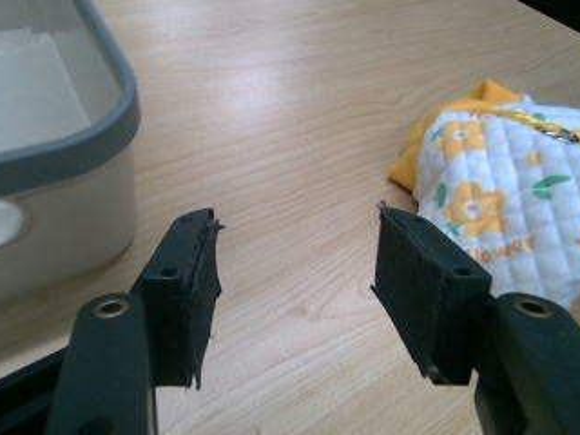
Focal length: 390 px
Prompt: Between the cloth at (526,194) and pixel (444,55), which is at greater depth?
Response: pixel (444,55)

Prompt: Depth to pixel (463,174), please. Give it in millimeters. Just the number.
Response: 215

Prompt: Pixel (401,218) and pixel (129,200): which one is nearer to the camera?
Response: pixel (401,218)

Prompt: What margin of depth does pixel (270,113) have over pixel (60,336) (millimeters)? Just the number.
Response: 130

